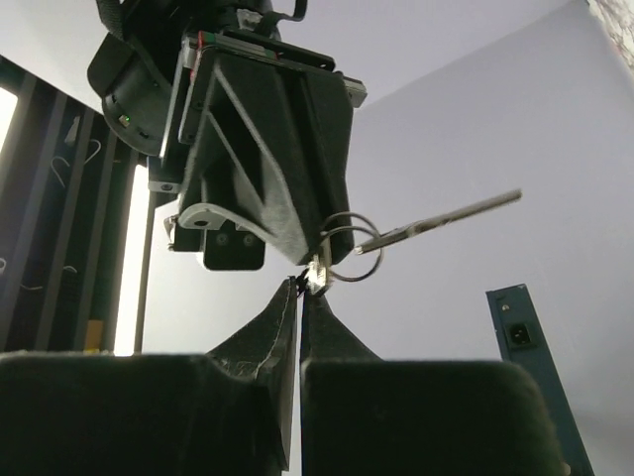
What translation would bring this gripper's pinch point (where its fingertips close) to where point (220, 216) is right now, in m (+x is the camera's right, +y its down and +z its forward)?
(-0.044, -0.032, 0.049)

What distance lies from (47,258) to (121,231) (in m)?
0.348

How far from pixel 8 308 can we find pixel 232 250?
1.684 m

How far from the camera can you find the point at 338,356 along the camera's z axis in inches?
3.11

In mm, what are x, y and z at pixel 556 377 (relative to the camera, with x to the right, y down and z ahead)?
(216, 123, 350)

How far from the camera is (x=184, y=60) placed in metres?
0.150

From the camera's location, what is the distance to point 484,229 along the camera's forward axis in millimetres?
722

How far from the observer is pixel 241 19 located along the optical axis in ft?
0.605

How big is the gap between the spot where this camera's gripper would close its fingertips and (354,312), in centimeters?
66.4

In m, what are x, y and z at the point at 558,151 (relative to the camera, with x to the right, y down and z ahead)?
(0.435, -0.167, 0.701)

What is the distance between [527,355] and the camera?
1.238 ft

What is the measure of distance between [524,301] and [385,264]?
38.1cm

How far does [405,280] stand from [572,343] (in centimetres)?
29.2

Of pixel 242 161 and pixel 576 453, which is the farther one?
pixel 576 453

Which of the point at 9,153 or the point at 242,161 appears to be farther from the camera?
the point at 9,153

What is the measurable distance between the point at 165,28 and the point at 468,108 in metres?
0.723

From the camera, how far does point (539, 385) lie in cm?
35.1

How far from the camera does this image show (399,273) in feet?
2.543

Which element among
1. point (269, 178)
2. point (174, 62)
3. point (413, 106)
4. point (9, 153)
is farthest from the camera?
point (9, 153)

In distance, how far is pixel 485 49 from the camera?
0.831 meters

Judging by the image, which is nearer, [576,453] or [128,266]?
[576,453]

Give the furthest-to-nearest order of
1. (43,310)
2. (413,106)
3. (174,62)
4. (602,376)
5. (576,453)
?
(43,310), (413,106), (602,376), (576,453), (174,62)

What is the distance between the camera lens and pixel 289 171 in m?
0.126

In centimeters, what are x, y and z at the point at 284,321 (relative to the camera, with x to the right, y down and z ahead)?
(-0.9, 2.1, 10.1)

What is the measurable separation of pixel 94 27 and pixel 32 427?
2.592 ft

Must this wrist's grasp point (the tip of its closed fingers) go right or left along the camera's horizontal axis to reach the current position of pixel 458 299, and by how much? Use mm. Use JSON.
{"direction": "right", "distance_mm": 260}

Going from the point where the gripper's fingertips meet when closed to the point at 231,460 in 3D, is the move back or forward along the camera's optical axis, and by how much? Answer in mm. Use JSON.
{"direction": "back", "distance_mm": 101}
